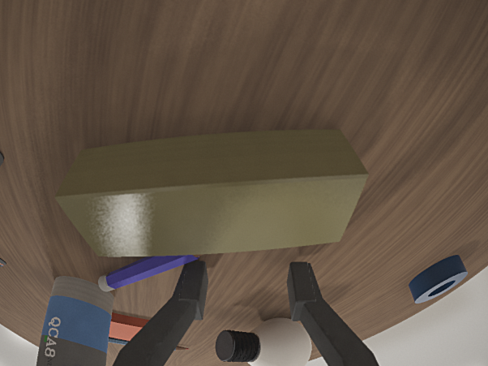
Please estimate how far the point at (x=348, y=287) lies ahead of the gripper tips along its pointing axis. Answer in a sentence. Along where the gripper points, the separation between its tips and the point at (x=348, y=287) is 28 mm.
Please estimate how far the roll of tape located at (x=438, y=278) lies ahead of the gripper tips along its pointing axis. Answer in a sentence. Along where the gripper points, the separation between its tips and the roll of tape located at (x=438, y=278) is 21 mm.
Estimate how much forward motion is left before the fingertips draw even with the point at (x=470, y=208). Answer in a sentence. Only counting the approach direction, the point at (x=470, y=208) is forward of the fingertip plane by 12 mm.
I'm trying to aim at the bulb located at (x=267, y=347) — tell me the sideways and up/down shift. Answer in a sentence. The in-plane displacement between the gripper axis and the bulb located at (x=267, y=347) amounts to 16 mm to the right and 89 mm down.
